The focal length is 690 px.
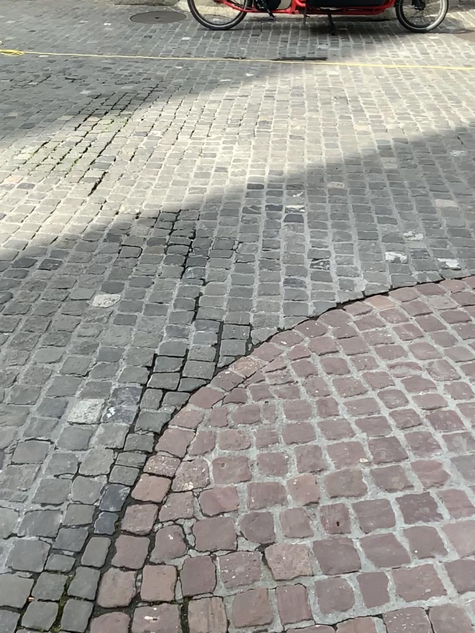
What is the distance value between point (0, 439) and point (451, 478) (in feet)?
4.34

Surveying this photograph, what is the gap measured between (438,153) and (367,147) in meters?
0.43

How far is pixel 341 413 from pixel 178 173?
7.23 ft

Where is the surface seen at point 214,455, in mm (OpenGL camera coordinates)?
(-67, -408, -2020)

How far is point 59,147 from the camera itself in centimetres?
435

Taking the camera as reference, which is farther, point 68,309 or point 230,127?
point 230,127

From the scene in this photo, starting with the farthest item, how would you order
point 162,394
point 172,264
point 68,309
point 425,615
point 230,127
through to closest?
point 230,127, point 172,264, point 68,309, point 162,394, point 425,615

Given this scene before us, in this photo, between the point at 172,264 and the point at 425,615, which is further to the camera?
the point at 172,264

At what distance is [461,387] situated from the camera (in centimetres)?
226

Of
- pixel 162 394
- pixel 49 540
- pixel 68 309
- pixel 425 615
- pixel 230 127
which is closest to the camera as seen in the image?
pixel 425 615

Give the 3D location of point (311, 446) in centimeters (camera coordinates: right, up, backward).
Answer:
(22, -38, -204)

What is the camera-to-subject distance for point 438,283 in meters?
2.92

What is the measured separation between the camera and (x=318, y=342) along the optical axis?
2.52 meters

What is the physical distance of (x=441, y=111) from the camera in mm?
4994

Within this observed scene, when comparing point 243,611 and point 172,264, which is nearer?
point 243,611

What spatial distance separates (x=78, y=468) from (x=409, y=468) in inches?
37.1

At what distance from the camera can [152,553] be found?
174 cm

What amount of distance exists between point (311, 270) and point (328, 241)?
294 mm

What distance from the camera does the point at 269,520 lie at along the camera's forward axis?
1.81 metres

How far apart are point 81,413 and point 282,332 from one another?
81cm

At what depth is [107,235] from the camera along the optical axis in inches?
129

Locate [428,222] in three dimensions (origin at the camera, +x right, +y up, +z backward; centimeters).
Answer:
(94, 46, -341)

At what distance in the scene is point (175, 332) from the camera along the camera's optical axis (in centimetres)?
259
